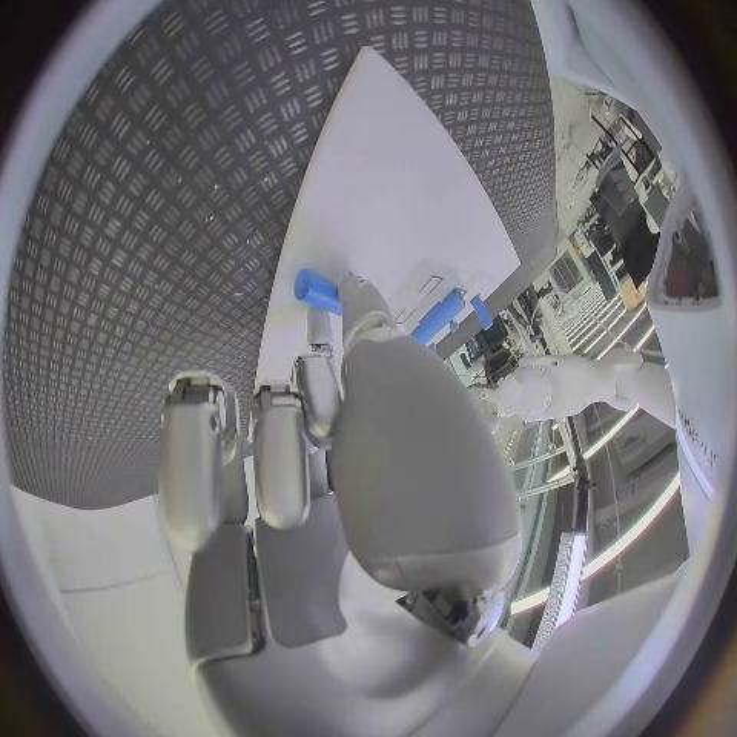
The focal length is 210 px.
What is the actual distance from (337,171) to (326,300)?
59mm

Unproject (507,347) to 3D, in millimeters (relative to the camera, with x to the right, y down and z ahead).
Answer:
(1303, -148, 1580)

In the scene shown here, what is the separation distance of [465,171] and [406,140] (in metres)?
0.051

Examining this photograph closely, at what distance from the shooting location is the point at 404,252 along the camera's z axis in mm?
134

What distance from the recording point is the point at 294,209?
0.257ft

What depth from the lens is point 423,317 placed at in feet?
0.685

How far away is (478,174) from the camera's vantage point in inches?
4.06

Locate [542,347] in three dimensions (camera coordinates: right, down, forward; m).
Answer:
(0.693, -0.063, 0.612)

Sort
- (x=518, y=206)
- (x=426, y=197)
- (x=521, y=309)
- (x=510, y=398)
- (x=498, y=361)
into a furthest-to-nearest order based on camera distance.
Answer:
(x=498, y=361), (x=521, y=309), (x=510, y=398), (x=518, y=206), (x=426, y=197)

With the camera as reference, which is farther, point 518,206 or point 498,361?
point 498,361

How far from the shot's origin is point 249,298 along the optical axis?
106 millimetres

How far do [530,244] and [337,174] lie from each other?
0.346m

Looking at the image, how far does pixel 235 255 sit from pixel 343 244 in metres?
0.056

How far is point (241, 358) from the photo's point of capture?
14.3cm

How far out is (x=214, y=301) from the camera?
0.092m

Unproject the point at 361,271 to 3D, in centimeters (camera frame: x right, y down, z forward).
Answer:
(0.0, -5.1, 13.0)

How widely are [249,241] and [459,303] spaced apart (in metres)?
0.181

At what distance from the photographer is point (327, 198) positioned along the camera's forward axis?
81 mm

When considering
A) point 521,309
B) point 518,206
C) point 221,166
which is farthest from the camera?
point 521,309

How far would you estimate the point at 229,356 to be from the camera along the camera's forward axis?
13.3cm

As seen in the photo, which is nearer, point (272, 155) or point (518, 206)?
point (272, 155)

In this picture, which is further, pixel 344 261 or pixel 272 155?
pixel 344 261

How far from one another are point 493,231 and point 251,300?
0.216 meters
